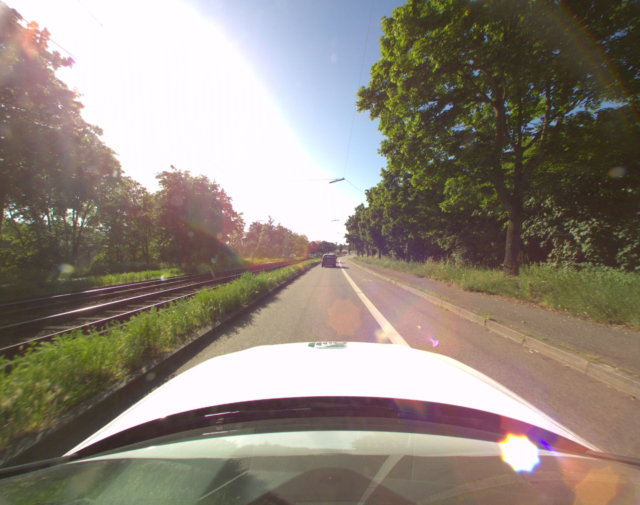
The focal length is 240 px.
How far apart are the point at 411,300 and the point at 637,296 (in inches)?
184

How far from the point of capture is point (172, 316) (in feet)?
14.1

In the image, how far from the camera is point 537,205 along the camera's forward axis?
37.6 feet

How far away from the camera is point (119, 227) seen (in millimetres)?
27000

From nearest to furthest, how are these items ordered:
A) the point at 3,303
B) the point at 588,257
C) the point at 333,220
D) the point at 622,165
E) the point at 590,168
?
the point at 3,303
the point at 590,168
the point at 588,257
the point at 622,165
the point at 333,220

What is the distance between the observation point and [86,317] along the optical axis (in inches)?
223

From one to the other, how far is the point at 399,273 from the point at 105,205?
27.6 m

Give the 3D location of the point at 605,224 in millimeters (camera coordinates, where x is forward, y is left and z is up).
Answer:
(8943, -10494, 996)

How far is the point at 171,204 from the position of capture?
1062 inches

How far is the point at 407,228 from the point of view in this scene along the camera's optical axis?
19.5 meters

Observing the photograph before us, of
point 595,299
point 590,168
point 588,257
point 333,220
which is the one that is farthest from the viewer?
point 333,220

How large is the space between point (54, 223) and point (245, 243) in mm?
44417

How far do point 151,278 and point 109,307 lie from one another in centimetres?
823

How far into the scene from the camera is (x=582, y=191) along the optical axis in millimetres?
9733

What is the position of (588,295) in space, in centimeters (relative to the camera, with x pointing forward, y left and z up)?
(526, -581, -96)

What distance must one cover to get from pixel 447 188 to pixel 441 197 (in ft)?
22.4

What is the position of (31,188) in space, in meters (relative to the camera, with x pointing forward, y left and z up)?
(11.27, 13.77, 2.93)

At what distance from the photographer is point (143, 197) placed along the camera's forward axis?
1258 inches

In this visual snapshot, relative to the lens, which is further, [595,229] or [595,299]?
[595,229]

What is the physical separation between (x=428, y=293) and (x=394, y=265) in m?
12.8

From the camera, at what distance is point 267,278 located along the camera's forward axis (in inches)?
354

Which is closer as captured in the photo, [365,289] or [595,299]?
[595,299]
